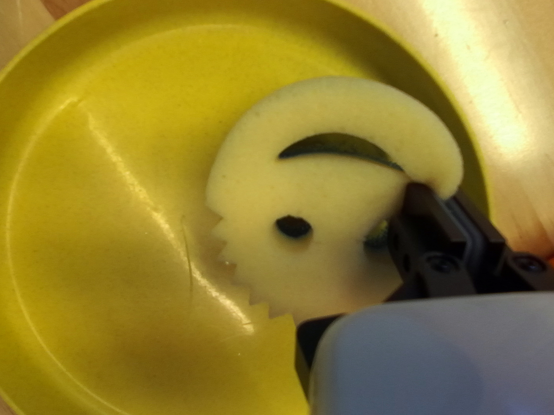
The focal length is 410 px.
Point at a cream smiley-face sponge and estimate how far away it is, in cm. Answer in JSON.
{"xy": [329, 184], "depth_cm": 14.9}
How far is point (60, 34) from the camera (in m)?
0.161
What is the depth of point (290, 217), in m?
0.164
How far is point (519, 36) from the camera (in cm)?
19.1
